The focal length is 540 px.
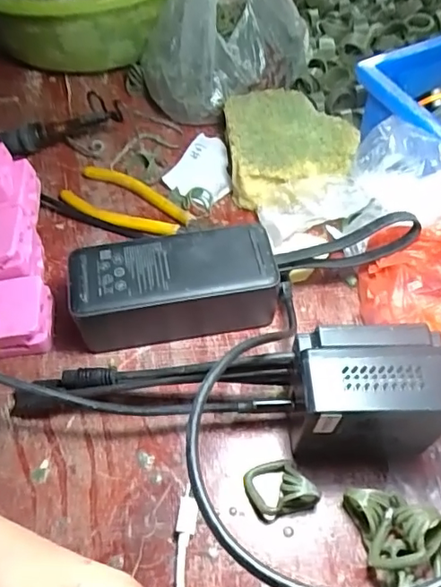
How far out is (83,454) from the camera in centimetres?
31.9

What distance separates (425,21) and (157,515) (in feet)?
1.640

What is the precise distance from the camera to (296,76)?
493 mm

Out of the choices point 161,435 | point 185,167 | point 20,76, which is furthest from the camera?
point 20,76

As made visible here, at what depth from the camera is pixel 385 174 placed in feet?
1.262

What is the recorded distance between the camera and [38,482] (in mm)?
309

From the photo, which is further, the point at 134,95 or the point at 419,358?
the point at 134,95

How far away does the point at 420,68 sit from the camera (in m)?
0.443

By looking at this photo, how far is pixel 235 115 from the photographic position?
439 millimetres

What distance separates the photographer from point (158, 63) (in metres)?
0.469

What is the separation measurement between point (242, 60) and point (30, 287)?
253 mm

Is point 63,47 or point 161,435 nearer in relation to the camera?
point 161,435

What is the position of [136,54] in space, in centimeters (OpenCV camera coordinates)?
(-7.7, -21.9, 49.2)

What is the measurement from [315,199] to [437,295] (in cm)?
11.5

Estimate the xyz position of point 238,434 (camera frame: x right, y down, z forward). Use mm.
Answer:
(11, 86, 326)

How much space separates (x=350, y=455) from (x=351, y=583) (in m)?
0.065

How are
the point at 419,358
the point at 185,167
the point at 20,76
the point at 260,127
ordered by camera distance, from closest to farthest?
the point at 419,358 → the point at 260,127 → the point at 185,167 → the point at 20,76

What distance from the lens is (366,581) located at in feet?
0.917

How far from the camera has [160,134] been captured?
1.578 feet

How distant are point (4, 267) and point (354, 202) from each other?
9.75 inches

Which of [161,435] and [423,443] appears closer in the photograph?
[423,443]

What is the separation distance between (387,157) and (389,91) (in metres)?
0.055

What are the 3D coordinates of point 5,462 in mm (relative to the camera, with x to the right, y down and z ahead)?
(-127, 100, 313)
